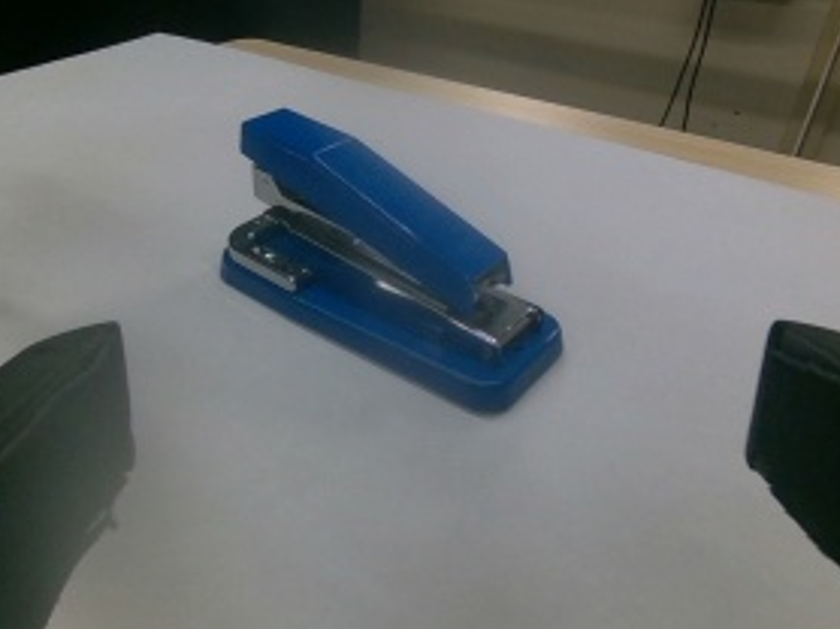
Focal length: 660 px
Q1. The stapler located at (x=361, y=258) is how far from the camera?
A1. 232 mm

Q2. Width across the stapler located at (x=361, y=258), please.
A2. 57 mm

